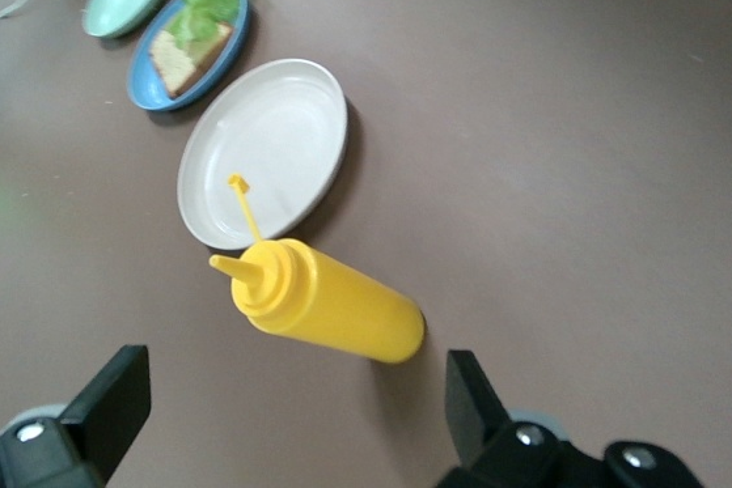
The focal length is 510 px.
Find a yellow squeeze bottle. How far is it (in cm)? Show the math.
Pixel: (293, 291)
Edge pixels: (272, 334), (328, 256)
Apparent size = √((328 − 272)² + (334 − 256)²) = 96 px
Physical size ≈ 4.7 cm
Distance = focal length × physical size / apparent size = 510 × 4.7 / 96 = 25.0 cm
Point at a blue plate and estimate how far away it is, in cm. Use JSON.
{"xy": [147, 92], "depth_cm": 64.6}
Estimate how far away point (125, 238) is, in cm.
57.1
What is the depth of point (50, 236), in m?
0.658
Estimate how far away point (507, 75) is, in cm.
39.3
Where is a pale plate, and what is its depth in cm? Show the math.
Pixel: (273, 128)
Edge pixels: (189, 228), (336, 82)
Apparent size = √((336 − 189)² + (228 − 82)²) = 207 px
Physical size ≈ 19.4 cm
Distance = focal length × physical size / apparent size = 510 × 19.4 / 207 = 47.8 cm
